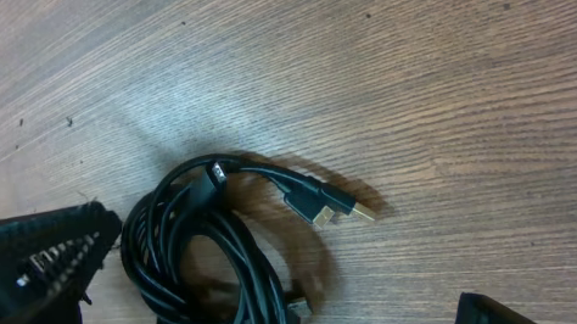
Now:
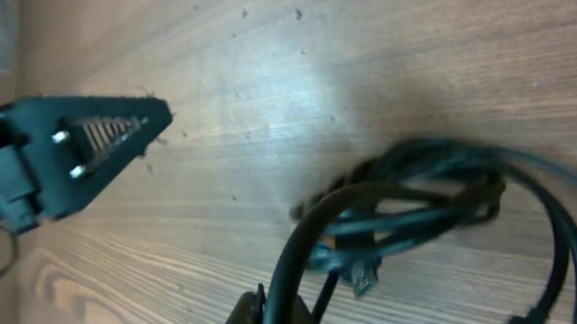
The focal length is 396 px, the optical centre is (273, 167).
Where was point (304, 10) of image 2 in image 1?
[74, 116]
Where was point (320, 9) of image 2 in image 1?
[87, 114]
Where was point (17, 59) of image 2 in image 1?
out of view
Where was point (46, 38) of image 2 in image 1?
out of view
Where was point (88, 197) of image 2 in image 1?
moved
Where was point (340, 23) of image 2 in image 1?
[107, 129]
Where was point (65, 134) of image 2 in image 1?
moved
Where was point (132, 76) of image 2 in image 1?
out of view
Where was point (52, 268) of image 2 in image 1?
out of view
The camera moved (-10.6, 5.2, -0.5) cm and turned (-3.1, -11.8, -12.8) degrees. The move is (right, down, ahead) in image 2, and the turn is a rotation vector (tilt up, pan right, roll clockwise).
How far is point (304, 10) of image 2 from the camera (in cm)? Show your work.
Same point in image 1: (74, 116)
Lens distortion: small
Without the rotation = (74, 116) rotated by (3.1, 11.8, 12.8) degrees = (183, 67)
Parallax in x = 183 - 304 = -121 px
Pixels from centre = 183 - 273 = -90 px
Depth = (focal length * move right - pixels from centre * move ahead) / parallax = (396 * (-10.6) - (-90) * (-0.5)) / (-121) = (-4197.6 - 45) / (-121) = -4242.6 / (-121) = 35.1 cm
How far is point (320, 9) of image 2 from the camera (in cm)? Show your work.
Same point in image 1: (87, 114)
Lens distortion: small
Without the rotation = (87, 114) rotated by (3.1, 11.8, 12.8) degrees = (194, 67)
Parallax in x = 194 - 320 = -126 px
Pixels from centre = 194 - 273 = -79 px
Depth = (focal length * move right - pixels from centre * move ahead) / parallax = (396 * (-10.6) - (-79) * (-0.5)) / (-126) = (-4197.6 - 39.5) / (-126) = -4237.1 / (-126) = 33.6 cm
